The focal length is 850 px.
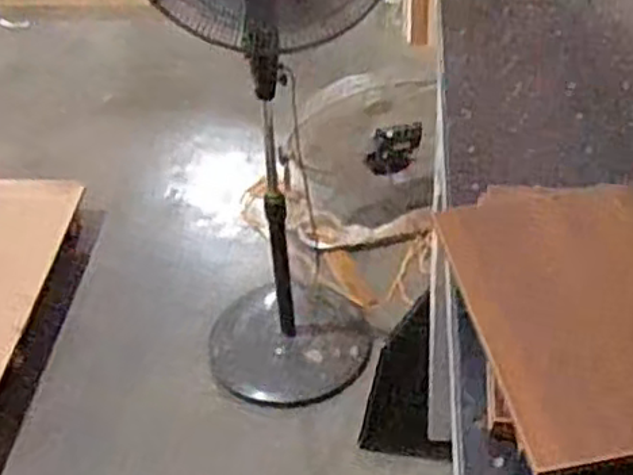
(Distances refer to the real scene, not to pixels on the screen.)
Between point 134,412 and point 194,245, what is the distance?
0.54 meters

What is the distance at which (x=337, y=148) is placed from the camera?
84.42 inches

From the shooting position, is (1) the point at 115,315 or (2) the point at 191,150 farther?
(2) the point at 191,150

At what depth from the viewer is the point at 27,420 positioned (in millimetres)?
1851

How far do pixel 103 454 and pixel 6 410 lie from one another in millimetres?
229

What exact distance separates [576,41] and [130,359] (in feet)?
4.08

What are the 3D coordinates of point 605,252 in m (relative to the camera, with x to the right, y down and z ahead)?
(0.298, 0.015, 0.855)

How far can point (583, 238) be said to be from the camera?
872 millimetres

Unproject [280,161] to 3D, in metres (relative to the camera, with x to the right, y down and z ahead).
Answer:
(-0.086, -0.187, 2.118)

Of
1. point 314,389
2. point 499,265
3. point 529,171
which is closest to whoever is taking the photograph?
point 499,265

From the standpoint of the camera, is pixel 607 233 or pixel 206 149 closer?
pixel 607 233

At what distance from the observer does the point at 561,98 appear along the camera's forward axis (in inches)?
46.29

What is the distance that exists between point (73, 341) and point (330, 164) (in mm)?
751

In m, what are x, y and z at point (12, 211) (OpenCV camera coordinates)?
(-0.764, -0.064, 2.216)

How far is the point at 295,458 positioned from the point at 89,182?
1.21 m

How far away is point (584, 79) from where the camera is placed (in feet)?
3.97

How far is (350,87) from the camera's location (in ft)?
6.92

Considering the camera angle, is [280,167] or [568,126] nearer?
[568,126]

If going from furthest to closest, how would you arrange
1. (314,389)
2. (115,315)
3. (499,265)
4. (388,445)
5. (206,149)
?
(206,149)
(115,315)
(314,389)
(388,445)
(499,265)

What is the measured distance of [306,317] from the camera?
1.92 m

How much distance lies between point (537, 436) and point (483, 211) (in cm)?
29.4

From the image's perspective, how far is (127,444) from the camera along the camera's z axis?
72.51 inches

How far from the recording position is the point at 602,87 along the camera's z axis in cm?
119.3
